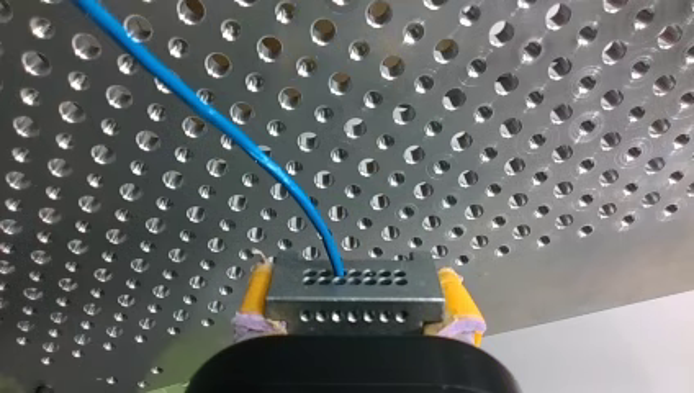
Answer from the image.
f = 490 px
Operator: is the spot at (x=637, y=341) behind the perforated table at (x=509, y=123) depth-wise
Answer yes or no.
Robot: Yes
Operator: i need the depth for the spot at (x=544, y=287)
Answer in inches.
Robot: 10.5 in
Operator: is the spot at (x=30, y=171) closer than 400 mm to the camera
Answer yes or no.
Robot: Yes
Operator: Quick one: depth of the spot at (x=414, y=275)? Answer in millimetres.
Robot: 115 mm
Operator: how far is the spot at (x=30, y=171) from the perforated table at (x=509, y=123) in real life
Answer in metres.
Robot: 0.199 m
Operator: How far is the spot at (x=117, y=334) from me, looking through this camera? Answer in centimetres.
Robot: 27.3 cm
